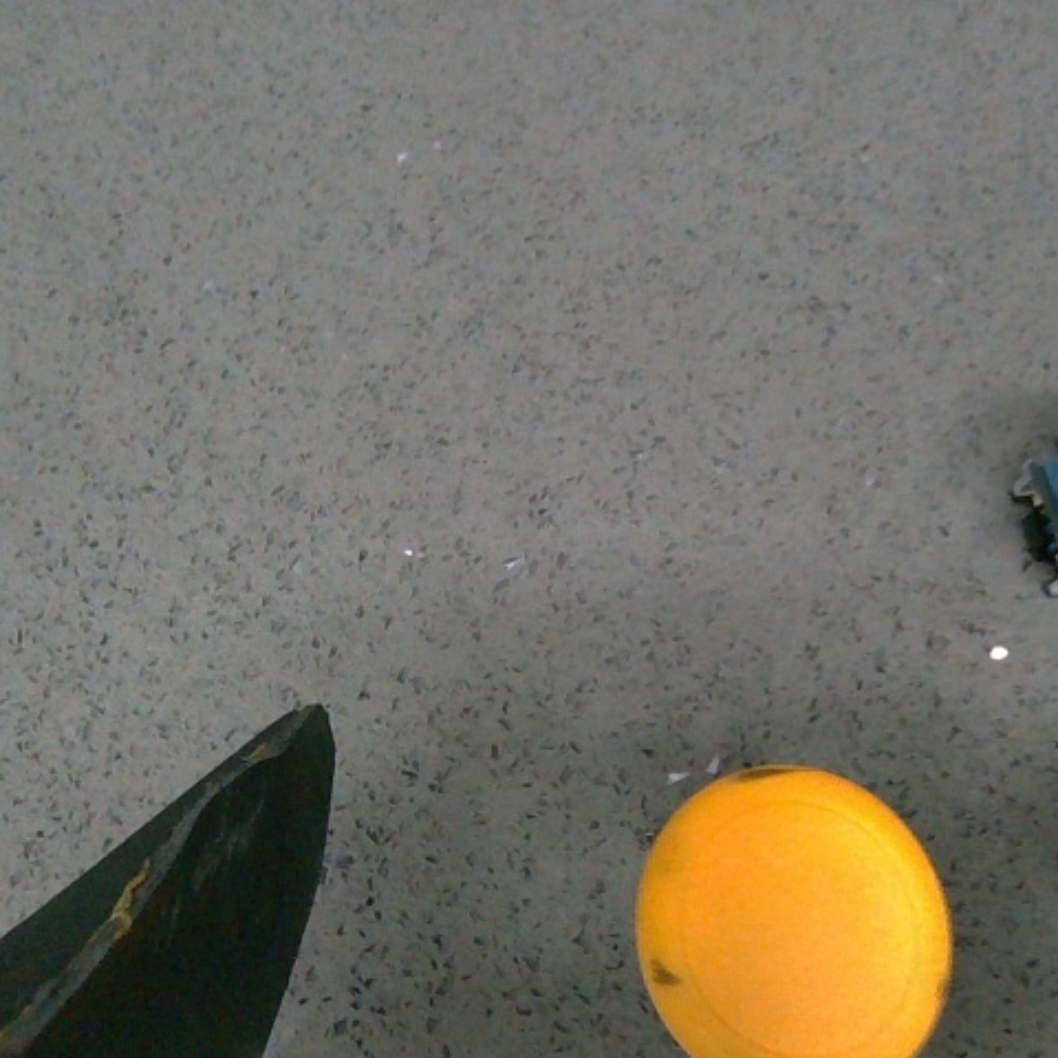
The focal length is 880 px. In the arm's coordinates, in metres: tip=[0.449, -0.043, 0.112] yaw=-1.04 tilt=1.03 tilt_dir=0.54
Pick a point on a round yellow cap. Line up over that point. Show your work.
Round yellow cap: pixel (794, 913)
Where the gripper would land: (644, 856)
Offset right in the picture ≈ 0.013 m
Offset up in the picture ≈ -0.019 m
Picture right, in the arm's axes = (cos(yaw), sin(yaw)) = (cos(-1.04), sin(-1.04)) = (0.506, -0.862)
Picture up, in the arm's axes = (-sin(yaw), cos(yaw)) = (0.862, 0.506)
Move = offset right × picture right + offset up × picture up = 0.013 × (0.506, -0.862) + (-0.019) × (0.862, 0.506) = (-0.010, -0.021) m
Target = tip + move = (0.449, -0.043) + (-0.010, -0.021) = (0.439, -0.064) m
Distance to move = √((-0.010)² + (-0.021)²) = 0.023 m
Lined up to begin with (within 0.02 m)? 0.023 ≥ 0.02, so no
